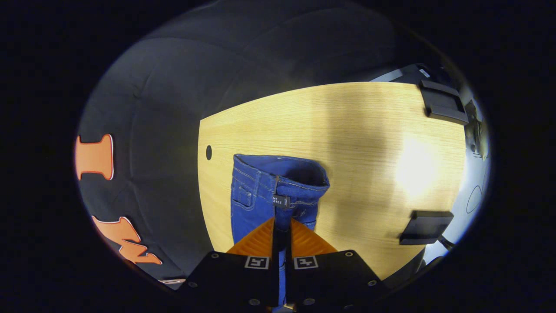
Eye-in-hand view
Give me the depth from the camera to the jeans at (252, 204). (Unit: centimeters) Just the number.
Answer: 27.5
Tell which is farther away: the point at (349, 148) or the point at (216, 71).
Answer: point at (216, 71)
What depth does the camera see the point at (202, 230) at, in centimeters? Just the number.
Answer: 55.1
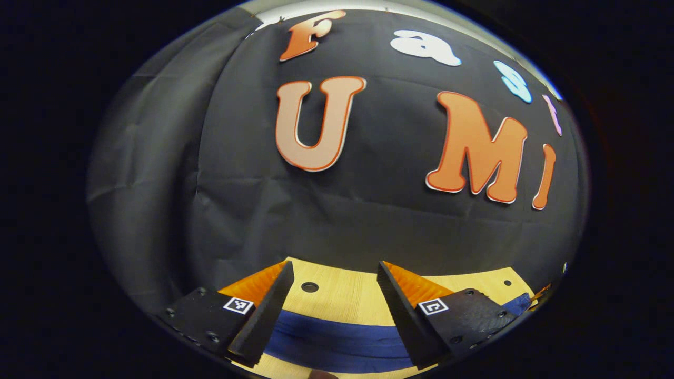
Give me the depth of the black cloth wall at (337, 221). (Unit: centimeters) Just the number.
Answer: 46.9
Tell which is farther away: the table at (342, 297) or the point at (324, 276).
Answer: point at (324, 276)
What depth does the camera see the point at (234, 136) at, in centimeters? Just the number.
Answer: 43.4
